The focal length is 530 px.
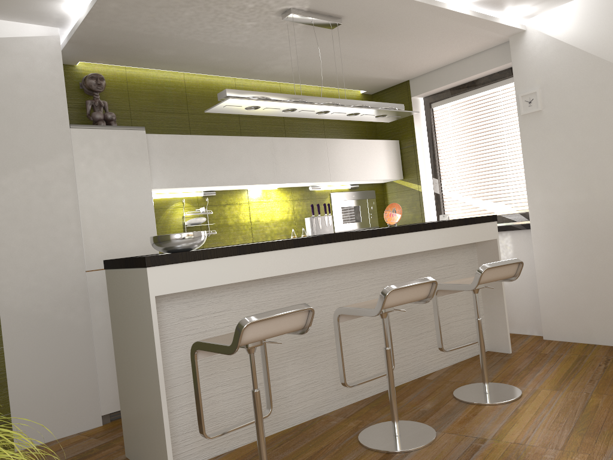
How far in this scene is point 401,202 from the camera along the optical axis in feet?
19.5

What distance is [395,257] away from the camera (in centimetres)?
388

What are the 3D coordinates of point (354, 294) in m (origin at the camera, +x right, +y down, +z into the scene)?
(0.32, 0.44, 3.60)

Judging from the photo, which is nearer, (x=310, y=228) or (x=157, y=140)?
(x=157, y=140)

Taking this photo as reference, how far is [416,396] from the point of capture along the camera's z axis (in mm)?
3515

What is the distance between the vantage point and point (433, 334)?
13.3 ft

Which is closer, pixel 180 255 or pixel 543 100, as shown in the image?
pixel 180 255

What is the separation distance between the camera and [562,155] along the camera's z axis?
4377 mm

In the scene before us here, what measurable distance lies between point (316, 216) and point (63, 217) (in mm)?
2613

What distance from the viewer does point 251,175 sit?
468 centimetres

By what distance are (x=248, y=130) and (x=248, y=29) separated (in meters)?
1.35

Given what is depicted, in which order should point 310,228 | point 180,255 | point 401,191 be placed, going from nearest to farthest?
1. point 180,255
2. point 310,228
3. point 401,191

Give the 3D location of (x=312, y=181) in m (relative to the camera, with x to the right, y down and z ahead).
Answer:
(0.05, -0.47, 5.09)

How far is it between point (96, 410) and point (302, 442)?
5.11ft

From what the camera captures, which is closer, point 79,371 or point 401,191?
point 79,371

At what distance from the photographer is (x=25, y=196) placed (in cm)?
346

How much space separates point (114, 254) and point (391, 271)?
1983 millimetres

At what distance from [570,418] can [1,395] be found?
3345 millimetres

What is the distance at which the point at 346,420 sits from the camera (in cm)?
323

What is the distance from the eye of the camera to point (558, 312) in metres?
4.52

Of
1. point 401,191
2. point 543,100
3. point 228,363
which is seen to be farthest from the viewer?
point 401,191

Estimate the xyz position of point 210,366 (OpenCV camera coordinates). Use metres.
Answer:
(-0.53, 0.75, 2.92)

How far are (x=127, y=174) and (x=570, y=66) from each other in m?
3.57
